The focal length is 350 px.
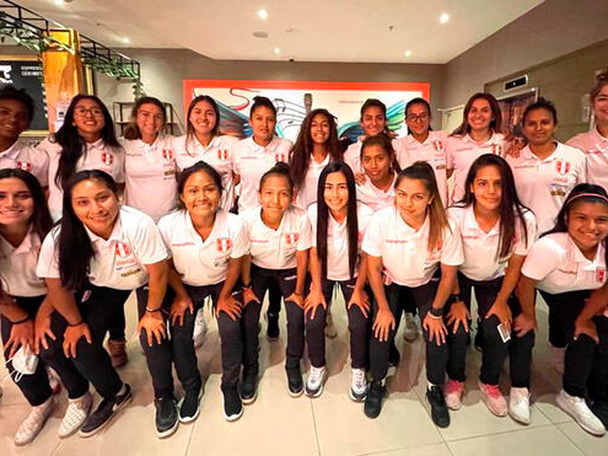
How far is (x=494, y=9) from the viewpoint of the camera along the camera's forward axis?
4.77 m

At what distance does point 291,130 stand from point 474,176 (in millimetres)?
5324

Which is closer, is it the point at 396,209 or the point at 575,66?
the point at 396,209

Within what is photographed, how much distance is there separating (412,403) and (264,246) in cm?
120

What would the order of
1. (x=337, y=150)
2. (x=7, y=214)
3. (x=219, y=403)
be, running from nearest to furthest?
(x=7, y=214) → (x=219, y=403) → (x=337, y=150)

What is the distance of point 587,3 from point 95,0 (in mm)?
6361

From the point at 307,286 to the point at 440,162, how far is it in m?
1.44

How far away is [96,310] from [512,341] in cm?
218

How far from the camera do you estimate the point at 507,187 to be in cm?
169

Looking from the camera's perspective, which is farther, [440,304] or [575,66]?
[575,66]

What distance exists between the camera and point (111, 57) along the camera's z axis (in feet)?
24.4

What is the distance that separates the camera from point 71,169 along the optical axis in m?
2.28

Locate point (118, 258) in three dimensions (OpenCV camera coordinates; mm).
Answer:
(-880, 147, 1765)

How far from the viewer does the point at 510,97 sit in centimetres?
543

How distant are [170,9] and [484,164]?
5217 mm

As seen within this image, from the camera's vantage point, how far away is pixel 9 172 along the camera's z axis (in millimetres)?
1690

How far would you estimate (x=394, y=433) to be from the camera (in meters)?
1.73

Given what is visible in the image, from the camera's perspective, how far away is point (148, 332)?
5.94 feet

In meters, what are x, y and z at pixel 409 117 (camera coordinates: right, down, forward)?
(0.82, -0.85, 2.67)

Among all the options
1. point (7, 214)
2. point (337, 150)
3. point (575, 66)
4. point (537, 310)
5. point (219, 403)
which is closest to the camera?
point (7, 214)

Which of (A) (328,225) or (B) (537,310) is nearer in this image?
(A) (328,225)

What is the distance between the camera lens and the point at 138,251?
176cm

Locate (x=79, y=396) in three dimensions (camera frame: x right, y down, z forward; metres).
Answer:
(-1.15, 0.87, 1.92)
